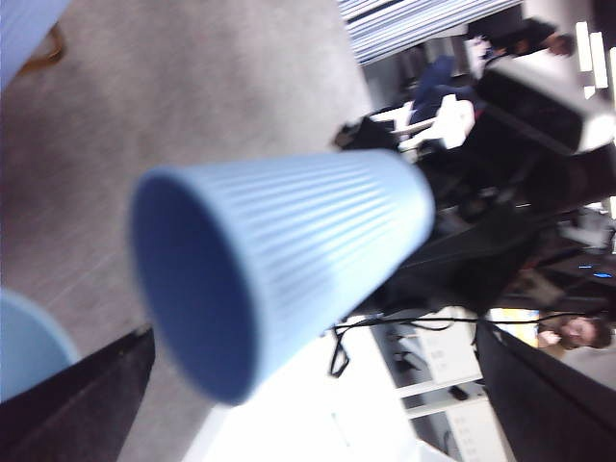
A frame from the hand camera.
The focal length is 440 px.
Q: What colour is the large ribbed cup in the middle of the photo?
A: The cup is light blue.
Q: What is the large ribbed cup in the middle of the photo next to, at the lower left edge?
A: Another rounded, pale blue object
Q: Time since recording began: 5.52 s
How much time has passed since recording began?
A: 5.52 s
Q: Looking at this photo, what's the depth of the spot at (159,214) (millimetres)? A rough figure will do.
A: 111mm.
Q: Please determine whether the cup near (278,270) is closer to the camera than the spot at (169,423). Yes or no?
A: Yes.
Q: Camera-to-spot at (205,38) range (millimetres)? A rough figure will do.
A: 424mm.
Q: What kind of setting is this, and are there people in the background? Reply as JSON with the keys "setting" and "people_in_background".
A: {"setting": "indoor room", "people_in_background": true}
